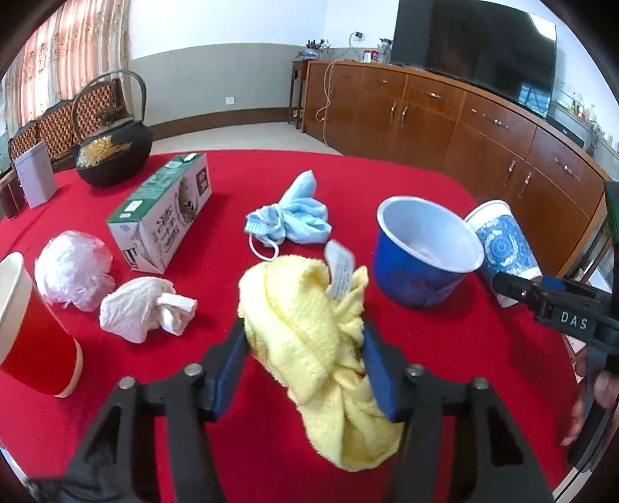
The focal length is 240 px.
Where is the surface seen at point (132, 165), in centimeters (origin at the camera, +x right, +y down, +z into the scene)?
(-26.1, -15.3, 27.1)

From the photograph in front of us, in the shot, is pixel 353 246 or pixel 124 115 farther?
pixel 124 115

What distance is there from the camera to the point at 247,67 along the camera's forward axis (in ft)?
5.69

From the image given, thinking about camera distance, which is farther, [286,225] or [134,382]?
[286,225]

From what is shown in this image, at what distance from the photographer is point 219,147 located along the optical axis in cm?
165.7

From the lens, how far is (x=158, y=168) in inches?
12.29

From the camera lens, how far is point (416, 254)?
123mm

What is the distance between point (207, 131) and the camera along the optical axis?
79.63 inches

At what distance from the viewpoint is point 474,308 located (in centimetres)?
15.9

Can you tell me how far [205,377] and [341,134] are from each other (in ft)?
6.11

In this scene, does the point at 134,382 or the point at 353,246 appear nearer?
the point at 134,382

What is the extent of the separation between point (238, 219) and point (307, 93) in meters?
2.16

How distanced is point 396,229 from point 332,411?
0.460 ft

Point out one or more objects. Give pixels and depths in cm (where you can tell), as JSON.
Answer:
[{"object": "red-clothed tabletop", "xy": [240, 186], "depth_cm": 26.8}, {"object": "iron teapot", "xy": [114, 155], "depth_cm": 23.0}, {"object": "long wooden sideboard", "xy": [483, 128], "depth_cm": 67.6}, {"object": "big dark TV", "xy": [476, 50]}, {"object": "yellow cloth", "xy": [310, 329], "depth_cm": 9.1}, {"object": "red tablecloth", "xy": [387, 186], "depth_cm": 29.9}]

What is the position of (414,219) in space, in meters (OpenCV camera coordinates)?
(0.091, -0.036, 0.175)

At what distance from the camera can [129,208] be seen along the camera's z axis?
136mm

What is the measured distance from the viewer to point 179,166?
19.1 cm

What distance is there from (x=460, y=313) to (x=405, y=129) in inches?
51.19
